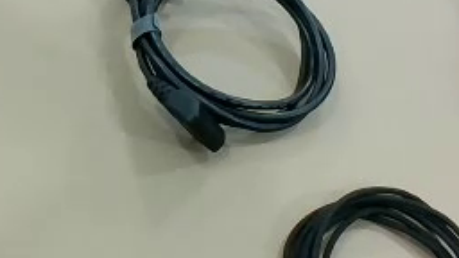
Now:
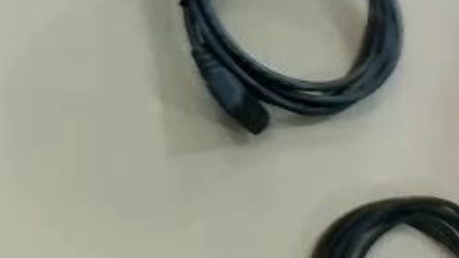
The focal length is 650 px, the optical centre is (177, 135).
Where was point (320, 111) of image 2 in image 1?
[271, 128]
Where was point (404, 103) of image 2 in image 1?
[346, 119]
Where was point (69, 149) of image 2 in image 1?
[44, 175]
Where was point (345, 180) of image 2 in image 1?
[303, 186]
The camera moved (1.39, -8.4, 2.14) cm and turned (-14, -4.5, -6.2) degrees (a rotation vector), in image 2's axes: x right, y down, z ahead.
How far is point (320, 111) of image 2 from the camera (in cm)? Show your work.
Same point in image 1: (271, 128)
Lens distortion: small
With the camera's turn undone = (271, 128) rotated by (14, 4.5, 6.2) degrees = (337, -22)
Shift in y = -22 - 111 = -133 px
Pixels from centre = -22 - 135 = -157 px
Depth = (focal length × move down - pixels from centre × move ahead) / shift = (650 × (-8.4) - (-157) × 2.14) / (-133) = (-5460 - (-335.98)) / (-133) = -5124.02 / (-133) = 38.5 cm
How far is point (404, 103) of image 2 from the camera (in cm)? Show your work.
Same point in image 1: (346, 119)
Lens distortion: too large to triangulate
Depth by eye ≈ 41.3 cm
